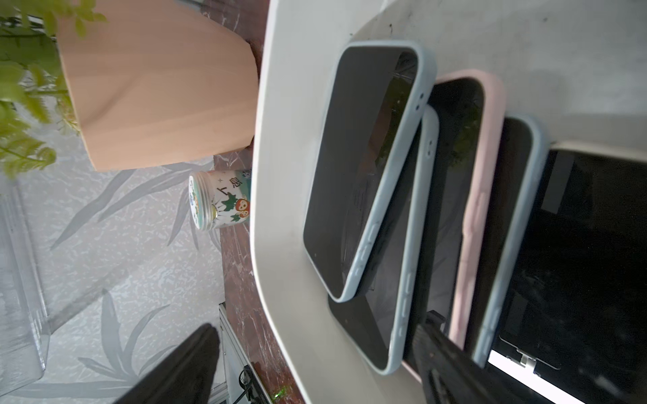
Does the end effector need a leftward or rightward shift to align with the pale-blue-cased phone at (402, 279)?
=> right
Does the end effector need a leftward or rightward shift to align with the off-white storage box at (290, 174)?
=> left
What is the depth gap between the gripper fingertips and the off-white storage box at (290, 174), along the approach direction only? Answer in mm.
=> about 105 mm
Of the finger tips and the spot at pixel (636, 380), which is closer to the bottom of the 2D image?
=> the spot at pixel (636, 380)
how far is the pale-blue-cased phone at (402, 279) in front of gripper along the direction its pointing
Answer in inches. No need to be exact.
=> about 1 in
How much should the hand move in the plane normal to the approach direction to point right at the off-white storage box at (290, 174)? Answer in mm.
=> 21 mm left and 27 mm up
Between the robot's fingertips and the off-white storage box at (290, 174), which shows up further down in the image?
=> the robot's fingertips
